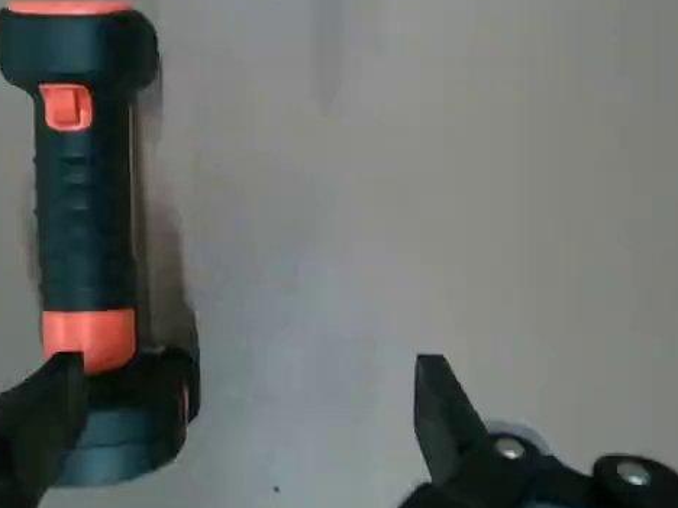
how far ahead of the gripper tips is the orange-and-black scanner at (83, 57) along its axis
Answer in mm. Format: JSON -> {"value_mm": 23}
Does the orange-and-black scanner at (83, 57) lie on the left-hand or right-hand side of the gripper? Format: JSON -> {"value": "left"}
